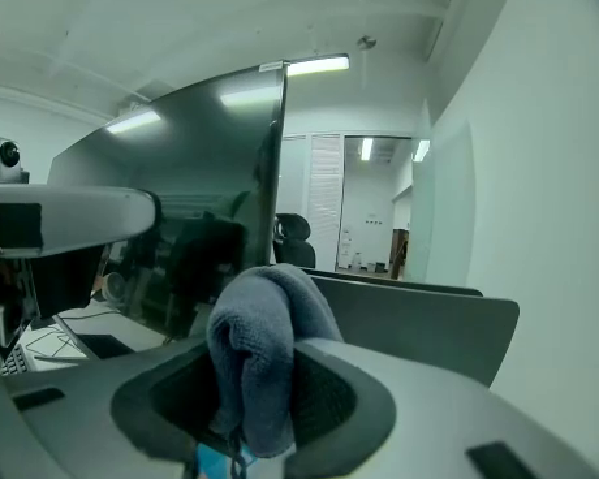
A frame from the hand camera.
Along the viewing direction, how far away is the grey-blue cloth at column 254, row 346? Roughly is fine. It's roughly 7 centimetres from the lens.
Measure how far the grey-blue cloth at column 254, row 346 and the spot at column 93, row 182 are from each other. Roughly is fine. Just about 32 centimetres.
The spot at column 139, row 197 is how far from the camera? Roughly is fine. Its depth is about 8 centimetres.
